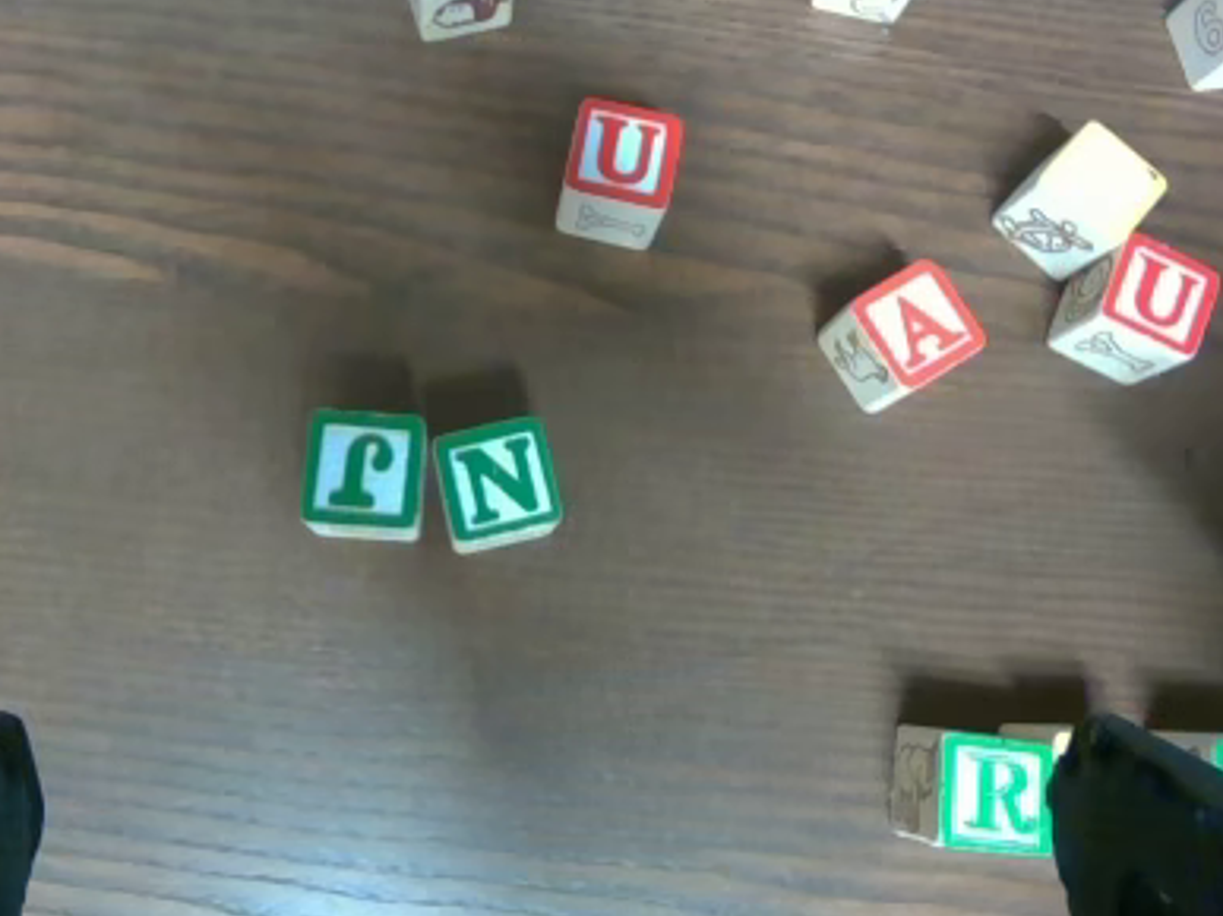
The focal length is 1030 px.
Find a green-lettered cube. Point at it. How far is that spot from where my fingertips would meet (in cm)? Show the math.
Where the fingertips would meet: pixel (523, 775), depth ≈ 9.5 cm
Green-lettered cube: pixel (371, 446), depth ≈ 26.8 cm
Forward = object depth − fingertip depth = 26.8 − 9.5 = 17.3 cm
Right of the fingertips ≈ -4.1 cm
Down from the fingertips ≈ -2.5 cm
Total distance = √(forward² + right² + down²) = √(17.3² + (-4.1)² + (-2.5)²) = 18.0 cm
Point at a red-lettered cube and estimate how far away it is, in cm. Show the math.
Pixel: (902, 333)
Opposite edges: (842, 375), (958, 298)
Apparent span = √((958 − 842)² + (375 − 298)²) = 139 px
Actual span ≈ 3.8 cm
Distance = focal length × actual span / apparent span = 1030 × 3.8 / 139 = 28.2 cm
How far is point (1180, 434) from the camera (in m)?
0.317
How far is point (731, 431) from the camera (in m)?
0.307
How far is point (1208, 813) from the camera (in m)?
0.074
